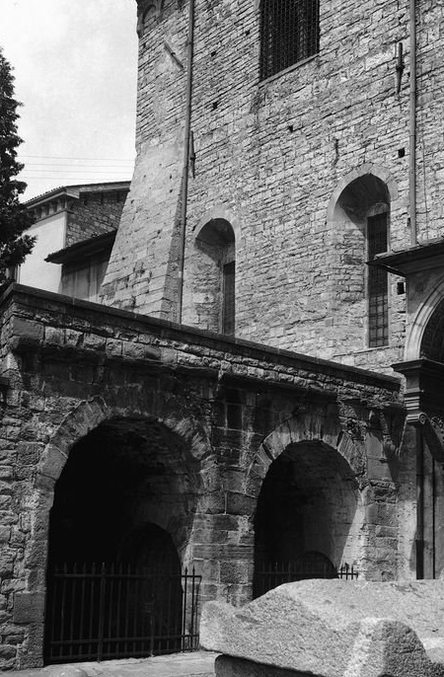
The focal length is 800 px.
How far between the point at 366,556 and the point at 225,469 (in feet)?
11.0

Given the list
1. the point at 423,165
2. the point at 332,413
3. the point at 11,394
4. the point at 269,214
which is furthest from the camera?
the point at 269,214

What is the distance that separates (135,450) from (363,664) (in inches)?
355

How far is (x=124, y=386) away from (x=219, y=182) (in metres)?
10.3

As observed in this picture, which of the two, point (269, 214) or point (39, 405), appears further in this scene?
point (269, 214)

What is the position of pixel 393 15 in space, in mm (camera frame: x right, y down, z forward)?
(3381, -6380, 16672)

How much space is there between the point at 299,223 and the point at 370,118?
8.14 feet

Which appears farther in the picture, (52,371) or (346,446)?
(346,446)

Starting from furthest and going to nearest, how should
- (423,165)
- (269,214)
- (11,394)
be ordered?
(269,214) > (423,165) > (11,394)

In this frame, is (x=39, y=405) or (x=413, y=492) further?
(x=413, y=492)

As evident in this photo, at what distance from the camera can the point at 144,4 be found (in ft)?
76.4

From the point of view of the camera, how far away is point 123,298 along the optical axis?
21.0m

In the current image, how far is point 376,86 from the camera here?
16644 mm

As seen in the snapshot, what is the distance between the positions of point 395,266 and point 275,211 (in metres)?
4.83

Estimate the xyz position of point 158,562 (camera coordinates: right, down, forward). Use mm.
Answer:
(-1064, 3746, 13159)

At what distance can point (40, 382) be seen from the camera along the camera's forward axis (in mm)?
9621

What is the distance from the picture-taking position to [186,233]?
2010 cm

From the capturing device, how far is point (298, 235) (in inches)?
685

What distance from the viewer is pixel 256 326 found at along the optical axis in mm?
17822

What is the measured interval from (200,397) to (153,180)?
11.7 m

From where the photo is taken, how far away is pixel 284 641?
3.44 meters

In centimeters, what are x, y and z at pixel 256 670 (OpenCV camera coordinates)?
(16, 156, 367)

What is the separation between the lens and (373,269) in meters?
16.6
